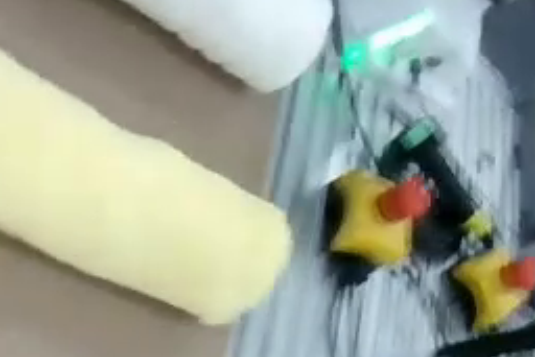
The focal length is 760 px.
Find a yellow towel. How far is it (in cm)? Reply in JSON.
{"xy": [88, 178], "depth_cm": 35.9}
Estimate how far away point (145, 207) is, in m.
0.374
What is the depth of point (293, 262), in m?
0.730
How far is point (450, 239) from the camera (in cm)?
85.8
